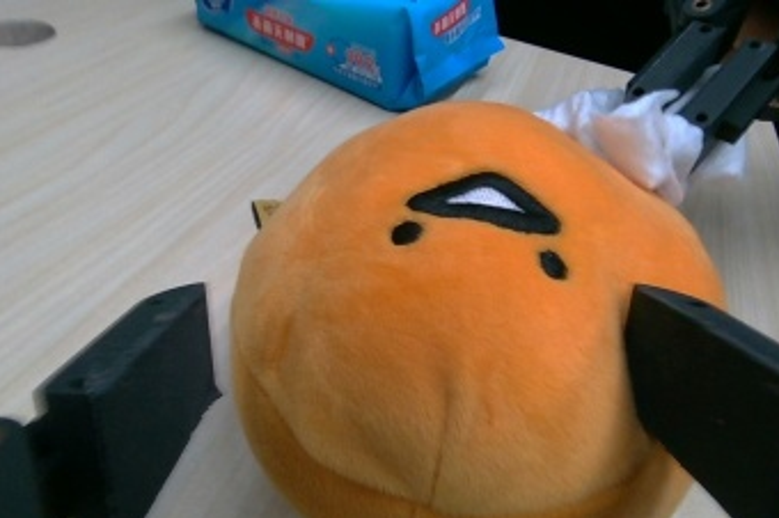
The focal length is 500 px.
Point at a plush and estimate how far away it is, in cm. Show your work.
Pixel: (454, 253)
Opposite edges: (232, 325), (624, 325)
Size in the image = 624 - 232 = 392 px
True size ~ 7.1 cm
Depth = focal length * true size / size in the image = 500 * 7.1 / 392 = 9.1 cm
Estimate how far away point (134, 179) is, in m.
0.245
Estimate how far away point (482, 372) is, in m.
0.075
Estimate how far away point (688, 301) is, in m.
0.082
